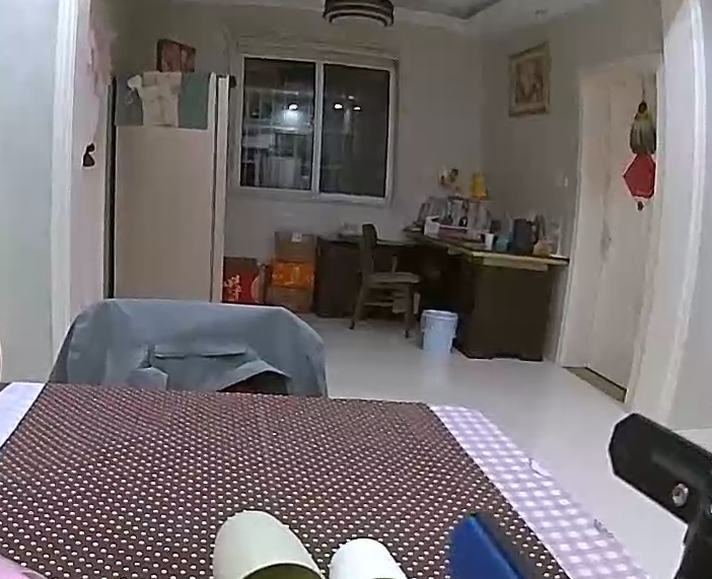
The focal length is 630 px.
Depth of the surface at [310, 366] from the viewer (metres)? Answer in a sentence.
From the lens, the surface at [310, 366] is about 1.133 m away.
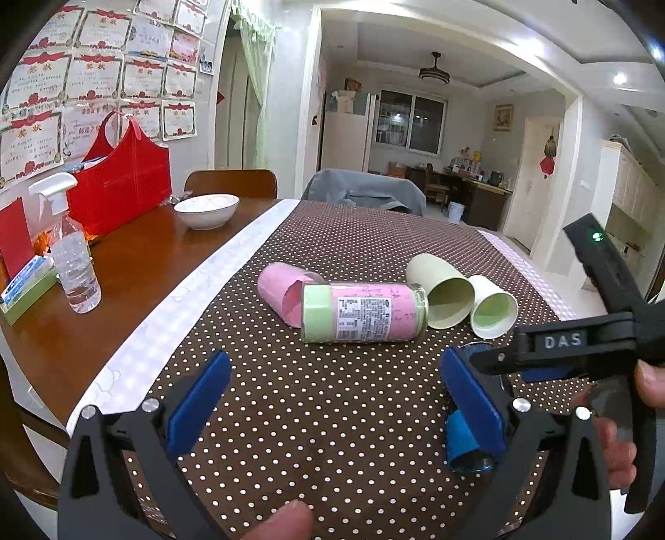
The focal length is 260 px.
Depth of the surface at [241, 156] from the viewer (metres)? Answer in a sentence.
From the lens, the surface at [241, 156] is about 1.991 m away.
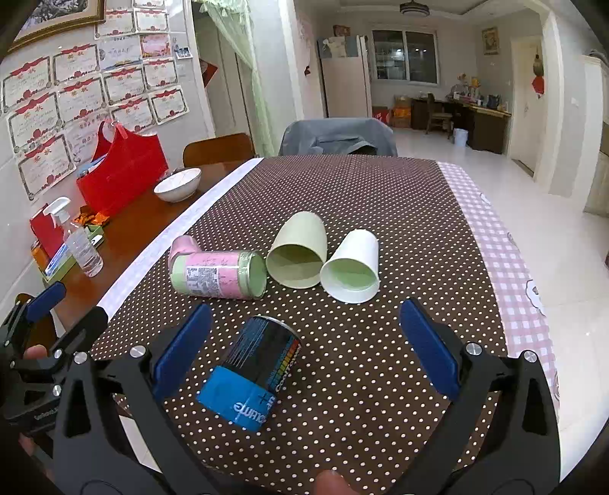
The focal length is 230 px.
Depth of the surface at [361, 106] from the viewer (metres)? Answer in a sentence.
From the lens, the surface at [361, 106] is about 3.161 m away.
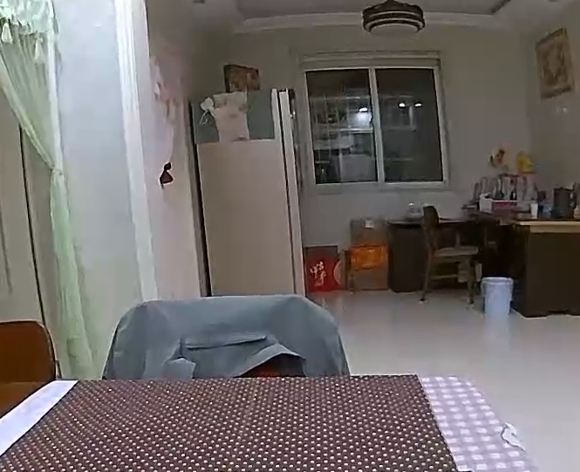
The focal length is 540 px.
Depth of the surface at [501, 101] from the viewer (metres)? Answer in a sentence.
From the lens, the surface at [501, 101] is about 4.830 m away.
